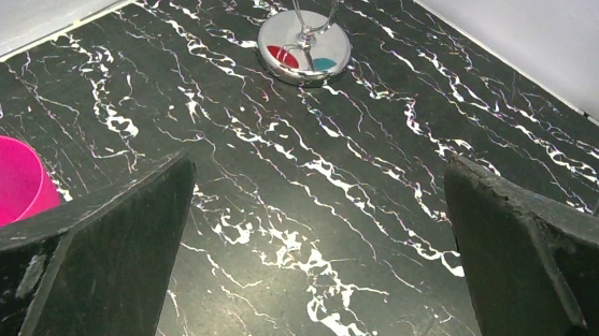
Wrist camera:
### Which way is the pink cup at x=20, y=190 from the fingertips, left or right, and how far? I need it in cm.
25.4 cm to the left

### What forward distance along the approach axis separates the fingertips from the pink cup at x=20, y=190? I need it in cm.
about 9.2 cm

